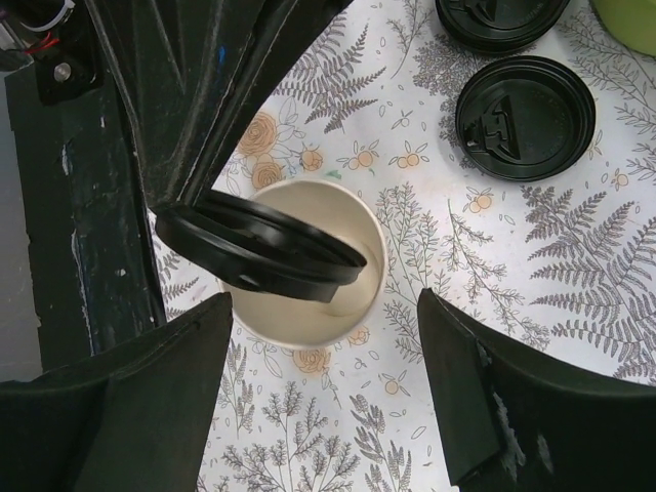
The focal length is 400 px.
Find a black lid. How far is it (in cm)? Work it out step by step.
Pixel: (490, 26)
Opposite edges: (445, 27), (550, 27)
Size in pixels = 550 − 445 = 105 px
Real size ≈ 7.1 cm
Depth = focal length × real size ÷ size in pixels = 400 × 7.1 ÷ 105 = 27.0 cm
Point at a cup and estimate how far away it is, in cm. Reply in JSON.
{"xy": [290, 323], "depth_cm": 22.0}
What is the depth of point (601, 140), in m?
0.278
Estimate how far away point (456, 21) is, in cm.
29.0
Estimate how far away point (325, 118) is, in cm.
32.8
